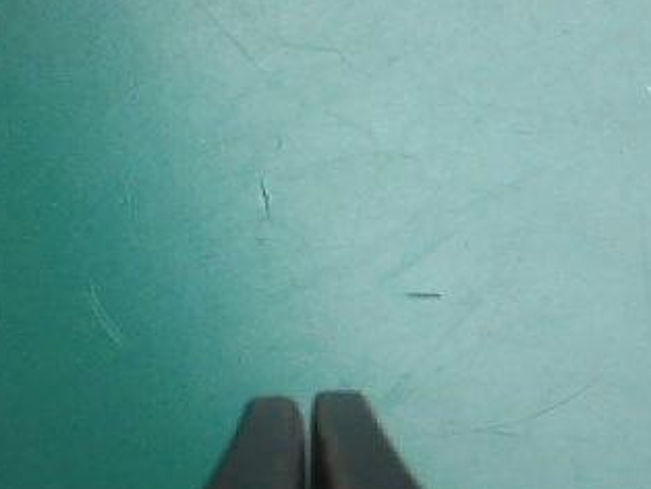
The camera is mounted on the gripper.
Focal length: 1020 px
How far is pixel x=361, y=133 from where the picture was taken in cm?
28.1 cm.

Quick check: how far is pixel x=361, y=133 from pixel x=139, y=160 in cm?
6.2 cm.

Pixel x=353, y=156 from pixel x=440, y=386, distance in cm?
6.6 cm.

